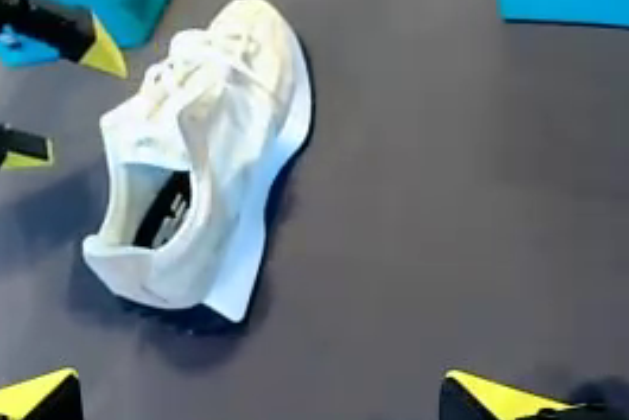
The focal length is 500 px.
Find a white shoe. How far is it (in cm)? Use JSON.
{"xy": [200, 143], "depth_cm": 32.4}
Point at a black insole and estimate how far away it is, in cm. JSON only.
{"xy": [169, 207], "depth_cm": 38.5}
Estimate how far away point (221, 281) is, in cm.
35.0
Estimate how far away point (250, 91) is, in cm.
36.9
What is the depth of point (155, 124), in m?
0.330
